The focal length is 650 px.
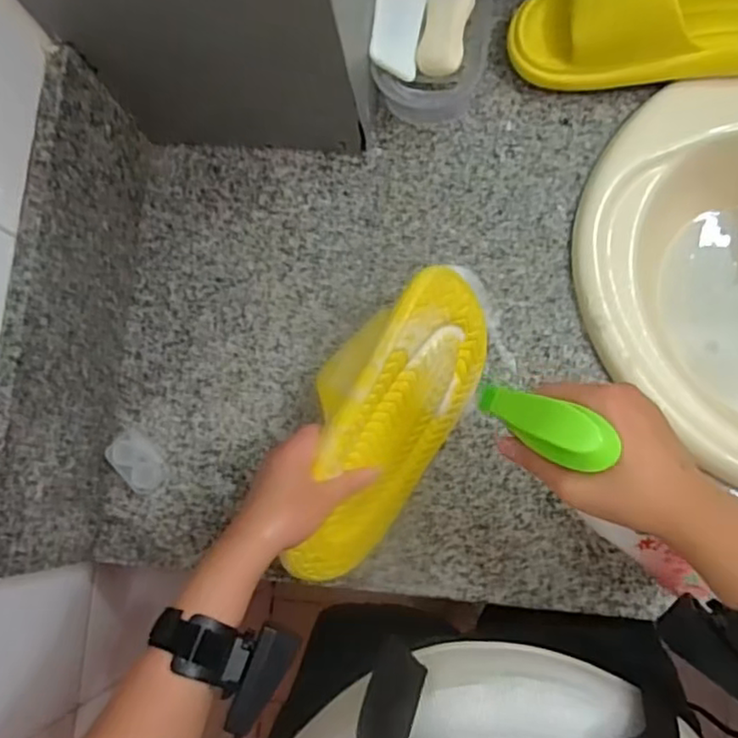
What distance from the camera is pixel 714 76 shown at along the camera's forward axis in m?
0.585

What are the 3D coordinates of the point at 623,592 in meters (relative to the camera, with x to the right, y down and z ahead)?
(0.218, 0.191, 0.539)

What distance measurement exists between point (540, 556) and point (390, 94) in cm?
44.1

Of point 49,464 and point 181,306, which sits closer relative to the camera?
point 49,464

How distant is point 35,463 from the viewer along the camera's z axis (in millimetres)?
500

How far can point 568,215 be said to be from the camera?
604 millimetres

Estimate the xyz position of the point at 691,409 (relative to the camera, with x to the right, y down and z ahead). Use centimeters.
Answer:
(28.4, 3.6, 55.9)

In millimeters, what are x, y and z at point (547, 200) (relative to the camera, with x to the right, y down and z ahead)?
(169, -158, 611)

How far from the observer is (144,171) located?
657mm

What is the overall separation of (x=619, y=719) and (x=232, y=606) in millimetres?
247

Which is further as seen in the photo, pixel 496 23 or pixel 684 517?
pixel 496 23

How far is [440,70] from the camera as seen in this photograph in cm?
60.5

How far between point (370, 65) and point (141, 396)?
1.215 feet

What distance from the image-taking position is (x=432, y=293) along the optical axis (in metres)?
0.500

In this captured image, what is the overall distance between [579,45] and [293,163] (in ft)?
0.924

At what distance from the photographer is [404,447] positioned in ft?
1.743

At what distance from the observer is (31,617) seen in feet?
1.768

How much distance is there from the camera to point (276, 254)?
24.85 inches

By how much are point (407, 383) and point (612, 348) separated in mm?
195

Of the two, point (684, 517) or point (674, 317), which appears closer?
point (684, 517)

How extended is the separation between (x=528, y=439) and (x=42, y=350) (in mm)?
372

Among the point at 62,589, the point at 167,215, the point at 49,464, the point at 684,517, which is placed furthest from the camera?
the point at 167,215

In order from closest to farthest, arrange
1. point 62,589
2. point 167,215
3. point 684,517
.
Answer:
point 684,517
point 62,589
point 167,215
